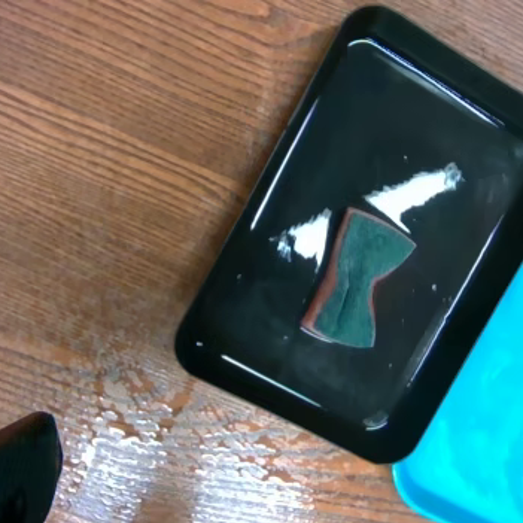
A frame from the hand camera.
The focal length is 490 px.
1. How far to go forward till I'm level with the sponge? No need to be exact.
0.26 m
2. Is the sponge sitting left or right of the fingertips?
right
